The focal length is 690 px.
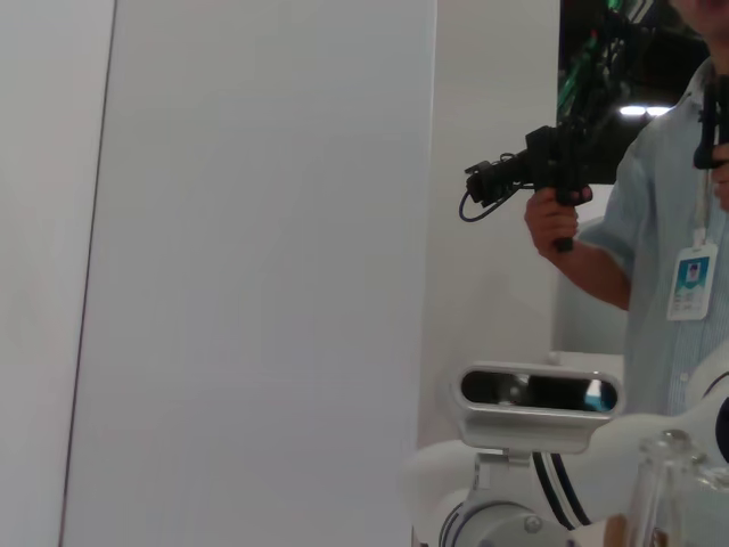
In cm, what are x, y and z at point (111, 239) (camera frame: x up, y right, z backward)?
(4.3, -28.5, -81.0)

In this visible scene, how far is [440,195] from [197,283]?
47.10 inches

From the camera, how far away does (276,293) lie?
2.606 ft

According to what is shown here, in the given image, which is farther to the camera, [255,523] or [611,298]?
[611,298]

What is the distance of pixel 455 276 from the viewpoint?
6.013 feet

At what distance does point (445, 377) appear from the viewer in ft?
5.901

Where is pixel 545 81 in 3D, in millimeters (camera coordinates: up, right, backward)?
(557, 535, -1987)

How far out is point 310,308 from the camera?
2.600 feet

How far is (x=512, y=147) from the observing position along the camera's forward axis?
6.358ft

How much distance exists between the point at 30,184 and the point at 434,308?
4.149ft

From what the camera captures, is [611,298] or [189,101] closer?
[189,101]

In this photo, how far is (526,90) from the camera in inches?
78.00

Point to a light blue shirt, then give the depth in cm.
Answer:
(672,227), 96.7 cm

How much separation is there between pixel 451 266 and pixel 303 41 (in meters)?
1.084

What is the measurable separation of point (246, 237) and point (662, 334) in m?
0.566

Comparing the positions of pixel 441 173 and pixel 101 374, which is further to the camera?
pixel 441 173

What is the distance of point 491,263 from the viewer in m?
1.837

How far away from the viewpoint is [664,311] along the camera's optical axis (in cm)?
94.3
